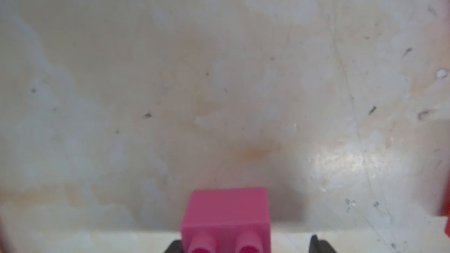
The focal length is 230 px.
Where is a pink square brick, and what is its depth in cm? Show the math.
Position in the image: (226, 217)
Edge pixels: (183, 247), (270, 243)
Size in the image = √((270 - 183)² + (247 - 243)²) = 87 px
Actual size ≈ 3.0 cm
Depth = focal length × actual size / size in the image = 230 × 3.0 / 87 = 7.9 cm
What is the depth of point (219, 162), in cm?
9.2
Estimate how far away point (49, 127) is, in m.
0.088
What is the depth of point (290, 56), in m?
0.079
